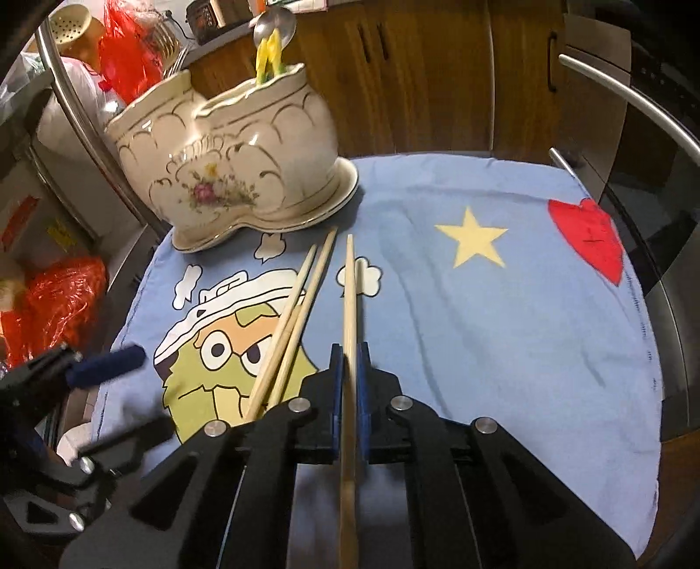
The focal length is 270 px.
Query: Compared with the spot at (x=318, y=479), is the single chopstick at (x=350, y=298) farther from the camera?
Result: yep
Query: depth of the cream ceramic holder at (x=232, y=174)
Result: 14.9 cm
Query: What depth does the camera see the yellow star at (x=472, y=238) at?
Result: 16.5 cm
